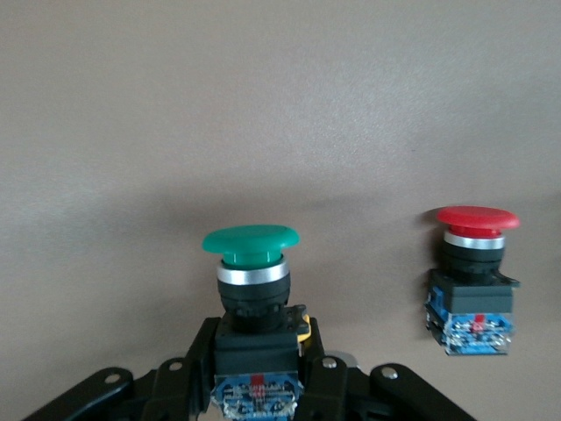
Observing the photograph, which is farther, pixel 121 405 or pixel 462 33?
pixel 462 33

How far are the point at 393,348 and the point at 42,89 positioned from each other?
25.6 centimetres

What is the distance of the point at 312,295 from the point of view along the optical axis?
0.204 meters

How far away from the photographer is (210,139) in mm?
193

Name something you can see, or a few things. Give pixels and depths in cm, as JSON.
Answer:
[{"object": "red-capped button", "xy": [473, 281], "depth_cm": 17.8}]

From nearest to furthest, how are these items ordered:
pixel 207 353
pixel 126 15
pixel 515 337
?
pixel 207 353
pixel 126 15
pixel 515 337

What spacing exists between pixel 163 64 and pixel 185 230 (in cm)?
9.4

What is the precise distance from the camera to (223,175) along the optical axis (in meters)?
0.195

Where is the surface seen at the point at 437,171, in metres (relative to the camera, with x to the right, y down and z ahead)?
(0.089, -0.023, 0.195)

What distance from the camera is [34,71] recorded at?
7.41 inches

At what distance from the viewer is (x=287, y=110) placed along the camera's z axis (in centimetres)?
19.1

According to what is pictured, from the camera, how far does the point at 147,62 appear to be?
0.188 metres

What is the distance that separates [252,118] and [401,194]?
0.313 ft

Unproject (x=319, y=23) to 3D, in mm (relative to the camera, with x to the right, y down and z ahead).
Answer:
(20, -103, 184)

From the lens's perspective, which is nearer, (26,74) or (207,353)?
(207,353)

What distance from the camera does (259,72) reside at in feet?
0.617

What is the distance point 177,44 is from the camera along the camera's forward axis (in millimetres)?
186

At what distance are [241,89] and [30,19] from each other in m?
0.121
